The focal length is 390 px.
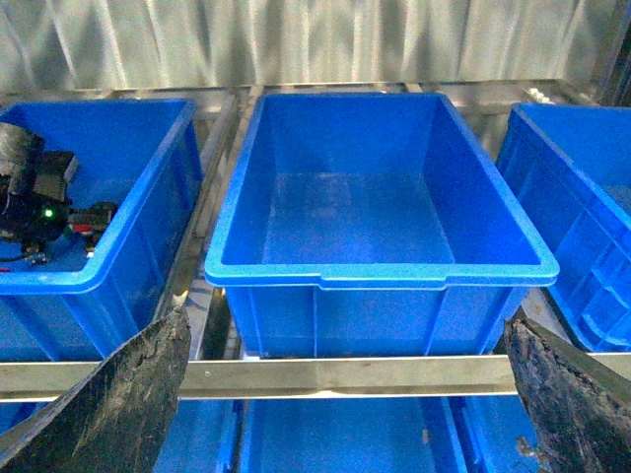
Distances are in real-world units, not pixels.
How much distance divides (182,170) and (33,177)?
0.23 metres

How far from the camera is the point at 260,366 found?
42.3 centimetres

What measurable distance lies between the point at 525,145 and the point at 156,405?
2.378 ft

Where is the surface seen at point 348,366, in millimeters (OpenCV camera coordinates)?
(37, 137, 428)

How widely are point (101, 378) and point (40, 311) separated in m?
0.42

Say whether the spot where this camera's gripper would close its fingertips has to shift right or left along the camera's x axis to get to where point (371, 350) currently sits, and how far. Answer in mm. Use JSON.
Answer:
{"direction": "right", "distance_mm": 59}

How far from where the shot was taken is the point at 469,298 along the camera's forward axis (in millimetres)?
401

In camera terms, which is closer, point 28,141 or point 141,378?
point 141,378

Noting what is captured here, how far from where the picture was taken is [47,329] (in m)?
0.43

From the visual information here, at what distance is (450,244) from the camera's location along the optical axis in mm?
642

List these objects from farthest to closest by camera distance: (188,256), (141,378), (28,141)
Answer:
(188,256)
(28,141)
(141,378)

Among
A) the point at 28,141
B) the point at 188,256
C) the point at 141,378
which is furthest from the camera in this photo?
the point at 188,256

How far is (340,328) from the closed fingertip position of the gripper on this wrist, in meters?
0.35

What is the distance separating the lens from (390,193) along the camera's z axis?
77.2 cm

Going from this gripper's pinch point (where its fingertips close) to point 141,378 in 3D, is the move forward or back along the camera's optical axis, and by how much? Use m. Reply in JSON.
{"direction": "back", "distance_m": 0.022}

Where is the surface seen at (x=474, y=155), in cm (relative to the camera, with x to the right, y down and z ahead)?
(22.8, -12.2, 55.8)

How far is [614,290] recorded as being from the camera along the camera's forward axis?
0.45 m

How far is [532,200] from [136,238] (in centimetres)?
59.2

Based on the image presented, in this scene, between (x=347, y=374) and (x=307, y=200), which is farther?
(x=307, y=200)

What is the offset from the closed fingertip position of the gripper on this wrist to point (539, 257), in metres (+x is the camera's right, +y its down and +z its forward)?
(0.213, -0.006, 0.283)

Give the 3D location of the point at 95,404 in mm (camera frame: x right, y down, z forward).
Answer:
(-39, 29, 69)

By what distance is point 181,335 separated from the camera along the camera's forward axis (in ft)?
0.31

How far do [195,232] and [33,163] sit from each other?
24.9cm

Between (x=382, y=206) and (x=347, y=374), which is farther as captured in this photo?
(x=382, y=206)

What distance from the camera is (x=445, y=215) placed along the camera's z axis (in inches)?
26.44

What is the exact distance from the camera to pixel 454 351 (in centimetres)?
46.9

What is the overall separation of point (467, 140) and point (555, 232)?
18.3 cm
